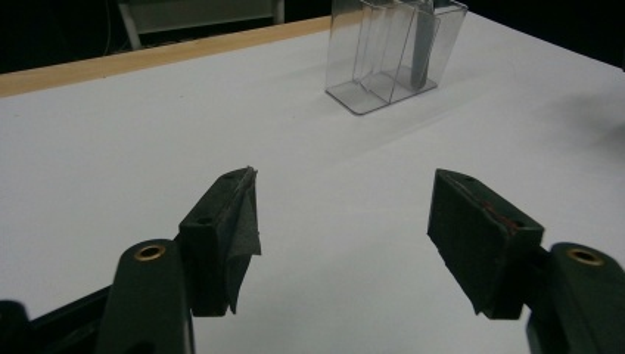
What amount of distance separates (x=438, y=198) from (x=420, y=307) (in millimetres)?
114

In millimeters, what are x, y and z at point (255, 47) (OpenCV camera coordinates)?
(-74, -168, 413)

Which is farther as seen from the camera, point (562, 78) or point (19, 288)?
point (562, 78)

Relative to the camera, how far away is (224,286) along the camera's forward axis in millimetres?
76

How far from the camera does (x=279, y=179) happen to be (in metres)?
0.248

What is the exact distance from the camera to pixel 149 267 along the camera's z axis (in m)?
0.064

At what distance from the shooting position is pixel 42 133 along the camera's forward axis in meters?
0.265

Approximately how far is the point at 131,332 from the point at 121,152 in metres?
0.246

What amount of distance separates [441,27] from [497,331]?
25.9 centimetres

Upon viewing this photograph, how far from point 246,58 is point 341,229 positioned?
0.879 ft

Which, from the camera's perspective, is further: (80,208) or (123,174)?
(123,174)

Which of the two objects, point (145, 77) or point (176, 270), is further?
point (145, 77)

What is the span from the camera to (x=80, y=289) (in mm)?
177

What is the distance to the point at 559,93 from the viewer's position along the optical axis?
1.251 ft

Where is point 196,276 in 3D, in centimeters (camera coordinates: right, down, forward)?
(-2.7, 2.3, 7.4)

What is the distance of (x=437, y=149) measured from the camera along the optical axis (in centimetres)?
28.8

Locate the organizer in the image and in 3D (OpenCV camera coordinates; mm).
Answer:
(383, 67), at (64, -100, 290)

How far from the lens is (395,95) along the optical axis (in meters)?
0.328
